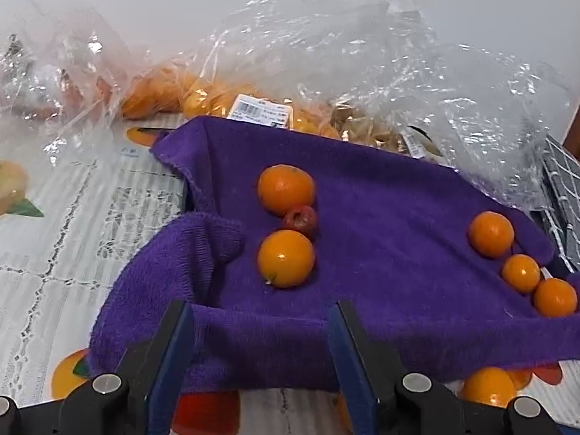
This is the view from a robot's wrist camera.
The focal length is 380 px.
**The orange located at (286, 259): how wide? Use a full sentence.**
In reality, the orange located at (286, 259) is 3.2 cm wide.

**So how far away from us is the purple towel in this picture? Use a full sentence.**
The camera is separated from the purple towel by 27.6 cm.

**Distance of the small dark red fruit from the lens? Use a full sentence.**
The small dark red fruit appears at a camera distance of 25.1 cm.

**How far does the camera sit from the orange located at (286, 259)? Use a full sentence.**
From where the picture was taken, the orange located at (286, 259) is about 20.6 cm away.

